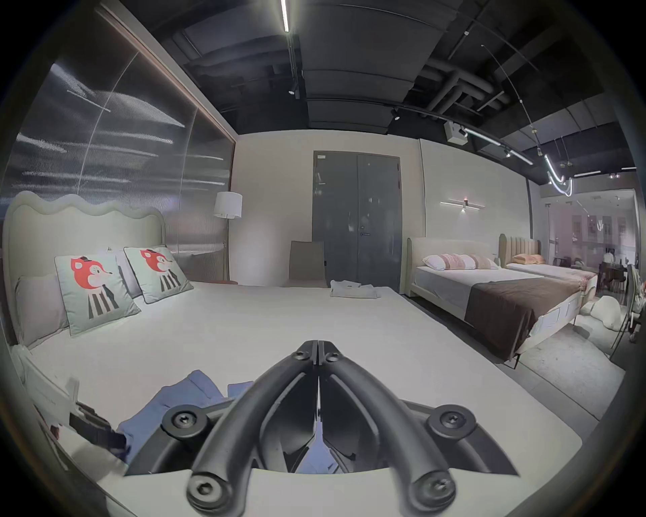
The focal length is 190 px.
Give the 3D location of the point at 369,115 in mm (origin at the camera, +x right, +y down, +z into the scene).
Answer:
(708, -2181, 2323)

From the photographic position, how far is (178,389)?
11.27 inches

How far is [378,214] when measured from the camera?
291.0 cm

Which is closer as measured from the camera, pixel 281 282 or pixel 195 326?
pixel 195 326

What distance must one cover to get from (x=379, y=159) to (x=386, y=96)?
3.667ft

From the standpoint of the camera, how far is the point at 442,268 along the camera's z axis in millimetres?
2321

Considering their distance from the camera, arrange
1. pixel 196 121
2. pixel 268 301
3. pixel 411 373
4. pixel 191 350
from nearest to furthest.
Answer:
pixel 411 373 → pixel 191 350 → pixel 268 301 → pixel 196 121

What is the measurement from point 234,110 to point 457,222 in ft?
15.357

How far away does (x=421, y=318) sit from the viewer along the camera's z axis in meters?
0.769

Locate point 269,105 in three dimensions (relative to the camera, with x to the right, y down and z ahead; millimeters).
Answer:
(-985, -2821, 2684)

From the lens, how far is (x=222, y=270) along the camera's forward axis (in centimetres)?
267.9

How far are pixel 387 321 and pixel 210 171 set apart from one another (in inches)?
109.46

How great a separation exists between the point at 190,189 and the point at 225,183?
925mm

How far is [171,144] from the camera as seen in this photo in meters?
1.325

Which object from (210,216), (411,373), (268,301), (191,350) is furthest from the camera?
(210,216)

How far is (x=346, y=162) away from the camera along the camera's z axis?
2823 mm

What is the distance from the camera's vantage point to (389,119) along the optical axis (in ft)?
7.655

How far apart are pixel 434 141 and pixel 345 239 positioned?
8.638 feet

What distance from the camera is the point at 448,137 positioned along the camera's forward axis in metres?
2.716

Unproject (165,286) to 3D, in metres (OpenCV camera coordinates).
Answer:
(-0.966, 0.167, 0.906)

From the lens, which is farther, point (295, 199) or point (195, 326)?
point (295, 199)

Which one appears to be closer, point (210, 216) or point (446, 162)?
point (210, 216)

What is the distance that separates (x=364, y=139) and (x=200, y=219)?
282.1 cm
